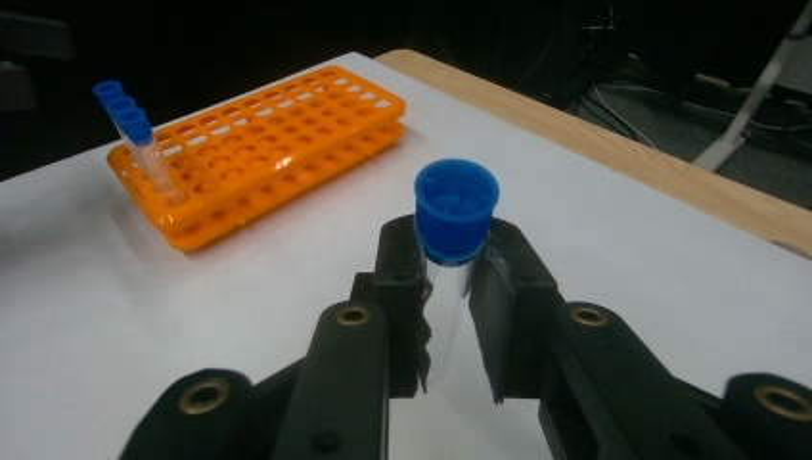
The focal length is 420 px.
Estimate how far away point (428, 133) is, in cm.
44.7
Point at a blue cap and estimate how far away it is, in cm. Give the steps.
Position in the image: (456, 211)
Edge pixels: (456, 160), (456, 265)
Size in the image = 265 - 160 = 105 px
Actual size ≈ 2.1 cm
Distance from the camera = focal length * actual size / size in the image = 420 * 2.1 / 105 = 8.4 cm
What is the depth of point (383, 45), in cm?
151.0
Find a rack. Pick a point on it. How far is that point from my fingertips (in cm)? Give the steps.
Where the fingertips would meet: pixel (438, 253), depth ≈ 11.2 cm
Rack: pixel (259, 138), depth ≈ 36.0 cm
Ahead = object depth - fingertip depth = 36.0 - 11.2 = 24.8 cm
Right of the fingertips ≈ -13.5 cm
Down from the fingertips ≈ -8.5 cm
Total distance = sqrt(ahead^2 + right^2 + down^2) = sqrt(24.8^2 + (-13.5)^2 + (-8.5)^2) = 29.5 cm
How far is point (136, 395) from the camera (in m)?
0.25
